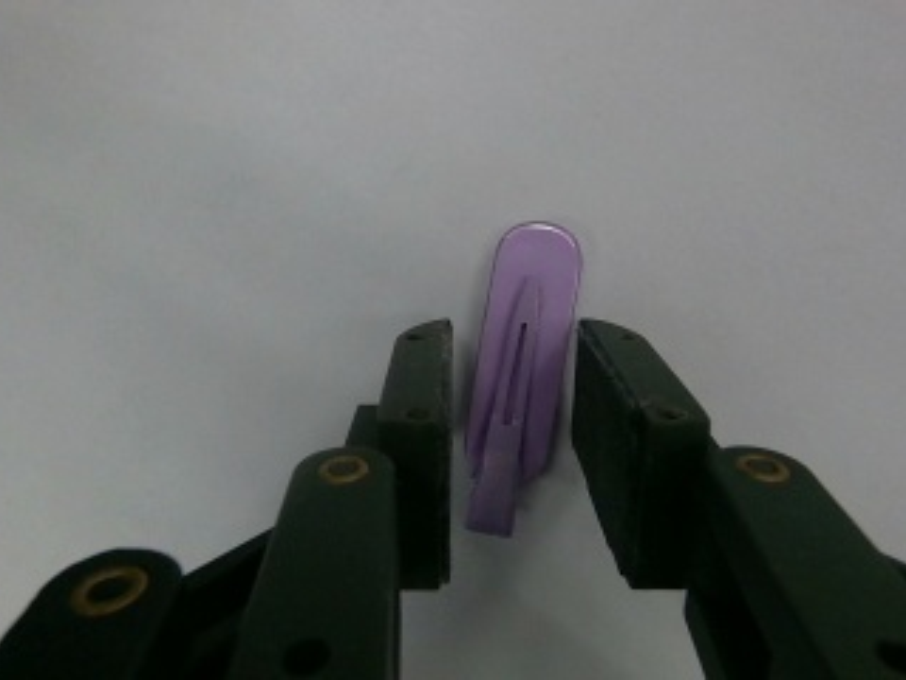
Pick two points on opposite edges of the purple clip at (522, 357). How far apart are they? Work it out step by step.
True size ≈ 5.5 cm
Edges: (497, 535), (541, 224)
Apparent size = √((541 − 497)² + (535 − 224)²) = 314 px
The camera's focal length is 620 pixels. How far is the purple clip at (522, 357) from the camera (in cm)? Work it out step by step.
Depth = focal length × true size / apparent size = 620 × 5.5 / 314 = 10.9 cm
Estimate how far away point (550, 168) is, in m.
0.109
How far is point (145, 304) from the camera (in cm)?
11.5
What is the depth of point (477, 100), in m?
0.109
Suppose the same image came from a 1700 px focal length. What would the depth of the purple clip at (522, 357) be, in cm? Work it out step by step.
Depth = focal length × true size / apparent size = 1700 × 5.5 / 314 = 29.8 cm
